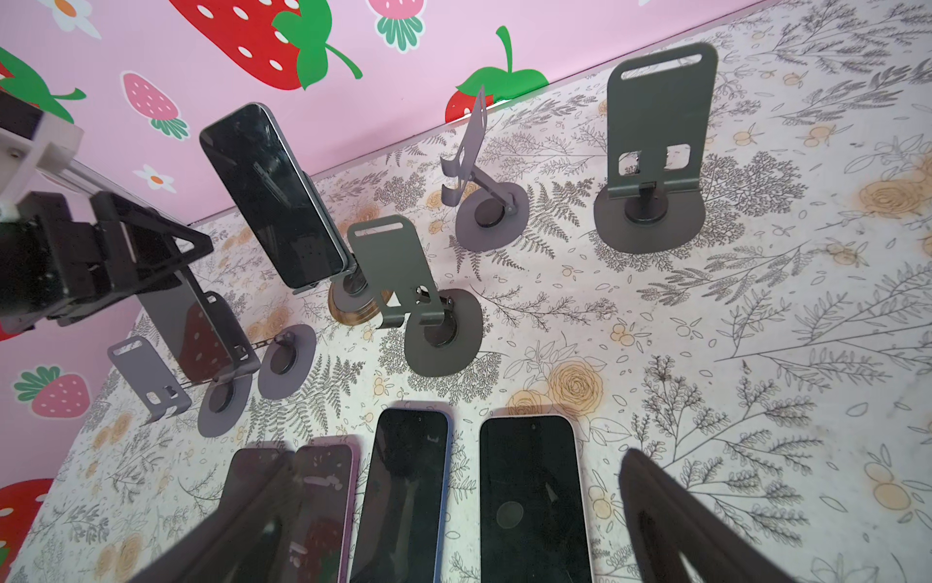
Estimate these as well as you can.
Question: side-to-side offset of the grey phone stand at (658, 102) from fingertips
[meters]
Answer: Right 0.127 m.

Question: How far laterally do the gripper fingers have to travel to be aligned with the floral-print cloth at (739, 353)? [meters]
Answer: Right 0.186 m.

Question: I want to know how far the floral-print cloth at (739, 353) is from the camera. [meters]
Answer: Around 0.215 m.

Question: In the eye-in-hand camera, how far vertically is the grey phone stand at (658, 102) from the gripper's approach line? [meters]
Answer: Up 0.091 m.

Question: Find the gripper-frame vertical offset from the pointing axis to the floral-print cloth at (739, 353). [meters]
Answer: Down 0.048 m.

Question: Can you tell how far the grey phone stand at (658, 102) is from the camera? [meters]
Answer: Around 0.205 m.

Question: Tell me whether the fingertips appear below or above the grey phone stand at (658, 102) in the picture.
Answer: Below.

